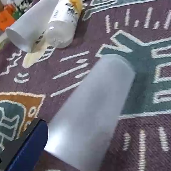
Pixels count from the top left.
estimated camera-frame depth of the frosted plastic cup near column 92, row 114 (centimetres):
20.8
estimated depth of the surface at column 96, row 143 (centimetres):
19.9
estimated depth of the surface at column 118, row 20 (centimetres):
36.7
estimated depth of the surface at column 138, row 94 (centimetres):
26.0
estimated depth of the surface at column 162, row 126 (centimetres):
21.9
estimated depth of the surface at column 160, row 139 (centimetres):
21.3
